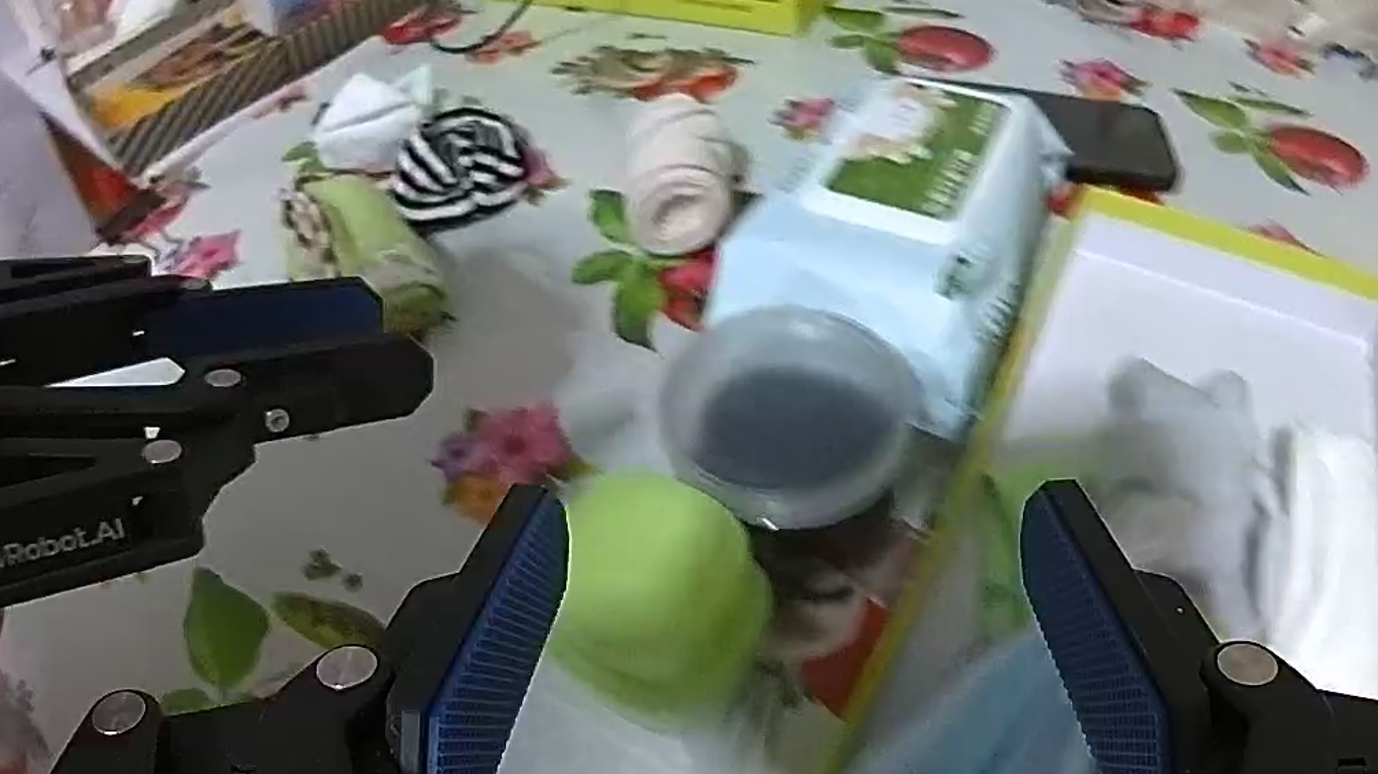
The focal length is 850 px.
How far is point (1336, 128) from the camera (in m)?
0.45
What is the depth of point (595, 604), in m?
0.18
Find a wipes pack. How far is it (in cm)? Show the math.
Position in the image: (909, 226)
Edges: (796, 176), (1023, 289)
Size in pixels = sqrt((1023 - 796)^2 + (289 - 176)^2) = 254 px
Physical size ≈ 8.9 cm
Distance from the camera = focal length * physical size / size in pixels = 850 * 8.9 / 254 = 29.8 cm
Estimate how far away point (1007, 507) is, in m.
0.25
